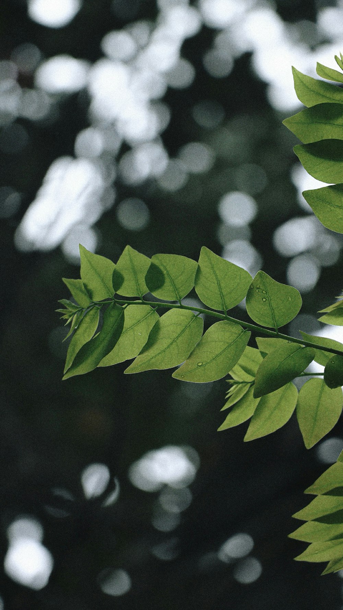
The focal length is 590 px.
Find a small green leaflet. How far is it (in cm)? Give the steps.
Pixel: (214, 353)
Endpoints: (183, 380), (242, 329)
Span in pixels = sqrt((242 - 183)^2 + (380 - 329)^2) = 78 px
Real span: about 4.1 cm
Depth = focal length * real span / span in pixels = 590 * 4.1 / 78 = 31.0 cm
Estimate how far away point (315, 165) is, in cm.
31.7
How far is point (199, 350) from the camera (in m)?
0.307
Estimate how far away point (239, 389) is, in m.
0.360
